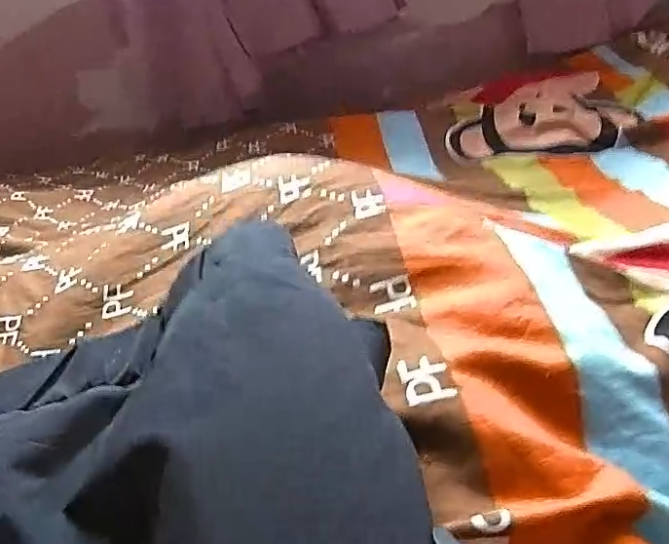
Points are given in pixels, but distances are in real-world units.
What is the direct line distance between pixel [407, 227] and pixel [51, 492]? Use a full sentence.
Pixel [407, 227] and pixel [51, 492] sit about 11.9 inches from each other.
does pixel [95, 284] sit closer to the lens than pixel [354, 31] does
yes
Pixel [643, 432] — depth? Use a full sentence.
The range from the camera to pixel [643, 432] is 10.3 inches.
Pixel [51, 492] vs pixel [392, 278], which is nearer the lens? Use a full sentence.
Of pixel [51, 492] and pixel [392, 278], the camera is closer to pixel [51, 492].
Which one is closer to the lens, pixel [407, 227] or pixel [150, 166], in this image? Use a full sentence.
Measured from the camera, the closer of pixel [407, 227] and pixel [150, 166] is pixel [407, 227].
